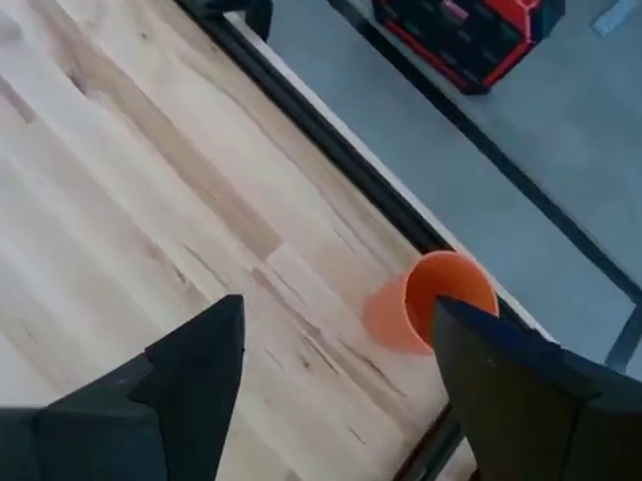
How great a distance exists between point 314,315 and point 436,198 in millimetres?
1184

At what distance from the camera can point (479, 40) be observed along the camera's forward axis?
57.74 inches

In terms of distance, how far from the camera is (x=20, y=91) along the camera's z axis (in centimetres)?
37.4

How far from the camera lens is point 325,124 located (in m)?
0.442

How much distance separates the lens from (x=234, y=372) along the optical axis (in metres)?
0.092

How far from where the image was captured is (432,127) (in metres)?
1.575

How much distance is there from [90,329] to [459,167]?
1.424 metres

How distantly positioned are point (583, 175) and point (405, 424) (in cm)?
165.6

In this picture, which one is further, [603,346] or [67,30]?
[603,346]

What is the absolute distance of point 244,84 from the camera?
0.442 meters

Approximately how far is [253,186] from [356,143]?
0.117m

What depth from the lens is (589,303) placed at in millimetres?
1515

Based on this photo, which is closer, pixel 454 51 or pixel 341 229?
pixel 341 229

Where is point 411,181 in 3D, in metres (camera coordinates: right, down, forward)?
(0.302, -0.200, 1.481)

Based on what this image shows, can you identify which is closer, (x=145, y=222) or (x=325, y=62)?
(x=145, y=222)

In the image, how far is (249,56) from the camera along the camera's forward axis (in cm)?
44.6

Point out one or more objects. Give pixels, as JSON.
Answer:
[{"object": "orange cup", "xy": [432, 301]}]

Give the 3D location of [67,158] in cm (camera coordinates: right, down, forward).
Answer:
(-22.1, -7.2, 36.9)
